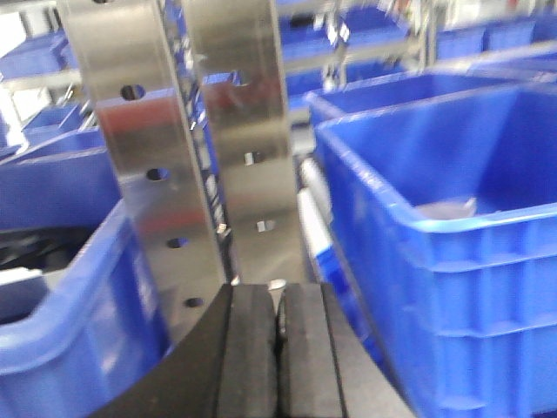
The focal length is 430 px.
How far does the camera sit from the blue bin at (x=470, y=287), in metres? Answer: The camera sees the blue bin at (x=470, y=287) at a depth of 0.273 m.
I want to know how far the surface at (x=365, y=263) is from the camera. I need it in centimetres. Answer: Looking through the camera, the surface at (x=365, y=263) is about 45.4 cm away.
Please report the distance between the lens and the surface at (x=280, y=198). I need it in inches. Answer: Looking through the camera, the surface at (x=280, y=198) is about 11.2 in away.
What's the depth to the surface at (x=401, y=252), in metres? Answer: Seen from the camera, the surface at (x=401, y=252) lies at a depth of 0.311 m.
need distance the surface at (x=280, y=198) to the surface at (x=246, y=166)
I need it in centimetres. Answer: In the real scene, the surface at (x=280, y=198) and the surface at (x=246, y=166) are separated by 3.2 cm, point to point.
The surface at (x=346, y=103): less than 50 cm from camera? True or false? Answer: false
